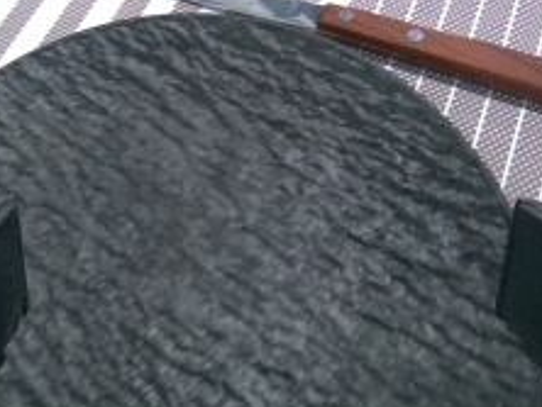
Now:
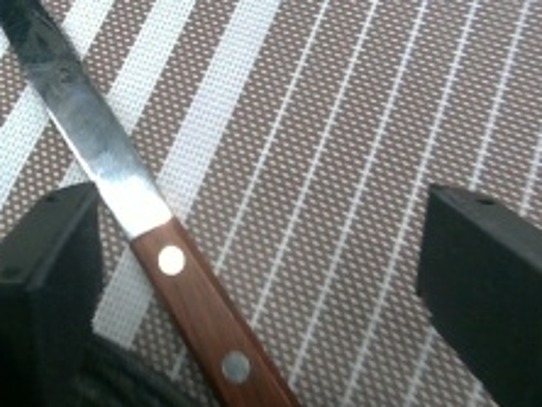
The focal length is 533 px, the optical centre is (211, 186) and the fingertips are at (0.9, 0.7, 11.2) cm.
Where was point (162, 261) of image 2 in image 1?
[341, 16]
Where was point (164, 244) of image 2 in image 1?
[339, 10]
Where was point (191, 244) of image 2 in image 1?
[354, 9]
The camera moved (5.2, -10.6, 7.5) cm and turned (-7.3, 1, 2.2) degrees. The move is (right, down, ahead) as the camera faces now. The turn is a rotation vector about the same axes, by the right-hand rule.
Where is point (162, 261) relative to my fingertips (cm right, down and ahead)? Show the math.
Same point in image 1: (341, 16)
Lens distortion: small
With the camera's turn undone = (341, 16) rotated by (7.3, -1, -2.2) degrees = (329, -67)
Parallax in y = -67 - 261 = -328 px
Pixels from centre = -67 - 186 = -253 px
Depth = (focal length · move down - pixels from centre · move ahead) / parallax = (533 · (-10.6) - (-253) · 7.5) / (-328) = (-5649.8 - (-1897.5)) / (-328) = -3752.3 / (-328) = 11.4 cm
Right of the camera = (x - centre x) · depth / focal length = (162 - 211) · 11.4 / 533 = -1.0 cm
Down from the camera = (y - centre y) · depth / focal length = (261 - 186) · 11.4 / 533 = 1.6 cm
Offset = (right, down, depth) - fingertips = (-1.0, 1.6, 11.4) - (0.9, 0.7, 11.2) = (-1.9, 0.9, 0.2) cm
If I closed now, would that point be between the fingertips? yes
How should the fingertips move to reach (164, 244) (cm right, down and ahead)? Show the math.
Same point in image 1: (339, 10)
Lens distortion: small
With the camera's turn undone = (339, 10) rotated by (7.3, -1, -2.2) degrees = (327, -73)
Parallax in y = -73 - 244 = -317 px
Pixels from centre = -73 - 186 = -259 px
Depth = (focal length · move down - pixels from centre · move ahead) / parallax = (533 · (-10.6) - (-259) · 7.5) / (-317) = (-5649.8 - (-1942.5)) / (-317) = -3707.3 / (-317) = 11.7 cm
Right of the camera = (x - centre x) · depth / focal length = (164 - 211) · 11.7 / 533 = -1.0 cm
Down from the camera = (y - centre y) · depth / focal length = (244 - 186) · 11.7 / 533 = 1.3 cm
Offset = (right, down, depth) - fingertips = (-1.0, 1.3, 11.7) - (0.9, 0.7, 11.2) = (-1.9, 0.6, 0.5) cm
If I closed now, would that point be between the fingertips? yes
